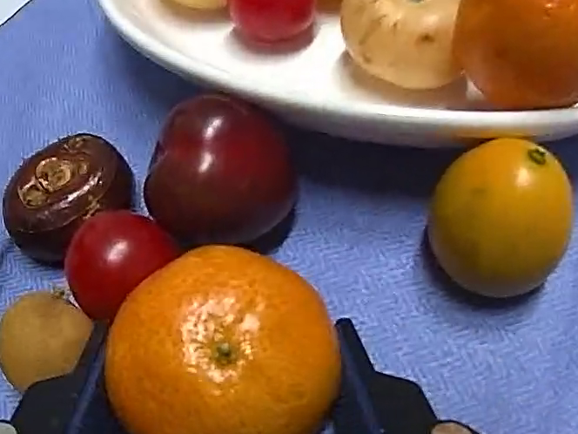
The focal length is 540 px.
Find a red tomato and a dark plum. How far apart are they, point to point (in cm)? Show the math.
Red tomato: pixel (117, 261), depth ≈ 12.4 cm
Dark plum: pixel (219, 170), depth ≈ 12.7 cm
Offset across the image ≈ 3.2 cm
Depth offset = 12.7 − 12.4 = 0.3 cm
Distance = √(offset across the image² + depth offset²) = √(3.2² + 0.3²) = 3.2 cm
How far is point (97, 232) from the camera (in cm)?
12.8
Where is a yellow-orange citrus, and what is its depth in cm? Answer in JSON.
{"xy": [500, 218], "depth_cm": 10.8}
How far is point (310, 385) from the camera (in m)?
0.095
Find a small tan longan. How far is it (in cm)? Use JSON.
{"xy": [41, 337], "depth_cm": 11.8}
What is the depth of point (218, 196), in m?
0.127
